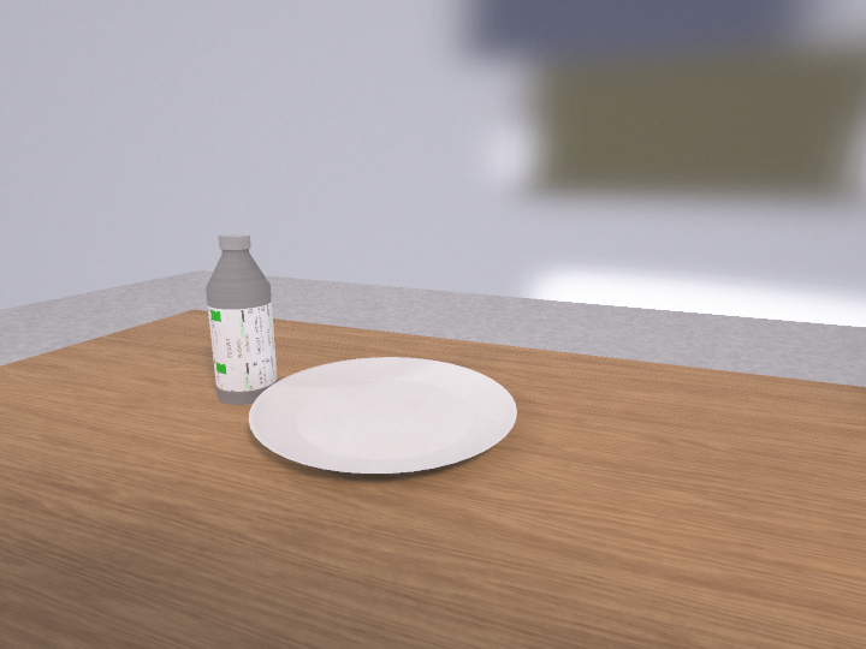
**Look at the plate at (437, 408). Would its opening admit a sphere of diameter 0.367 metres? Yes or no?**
no

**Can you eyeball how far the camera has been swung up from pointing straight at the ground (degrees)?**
74

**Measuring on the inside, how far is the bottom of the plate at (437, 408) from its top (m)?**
0.014

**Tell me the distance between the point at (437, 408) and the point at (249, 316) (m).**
0.211

